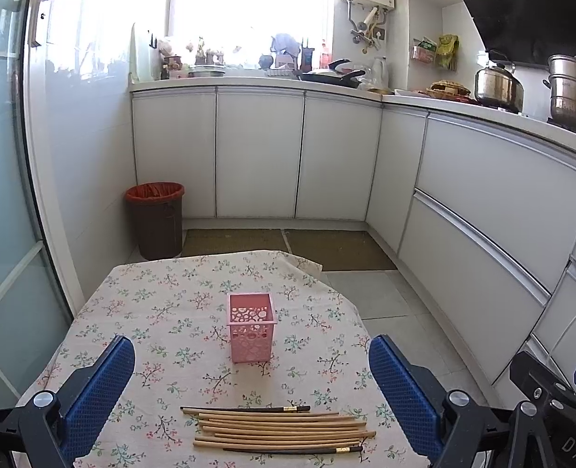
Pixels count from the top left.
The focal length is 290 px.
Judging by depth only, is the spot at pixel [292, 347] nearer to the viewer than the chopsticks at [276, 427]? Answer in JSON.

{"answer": false}

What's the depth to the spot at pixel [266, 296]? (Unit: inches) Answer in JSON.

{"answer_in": 19.1}

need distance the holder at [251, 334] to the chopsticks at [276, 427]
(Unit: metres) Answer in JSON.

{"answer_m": 0.152}

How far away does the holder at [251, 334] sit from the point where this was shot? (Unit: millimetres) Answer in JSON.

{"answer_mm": 429}

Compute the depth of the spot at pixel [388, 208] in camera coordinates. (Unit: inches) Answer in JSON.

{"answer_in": 52.5}

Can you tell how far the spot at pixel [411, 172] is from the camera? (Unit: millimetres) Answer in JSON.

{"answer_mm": 1127}

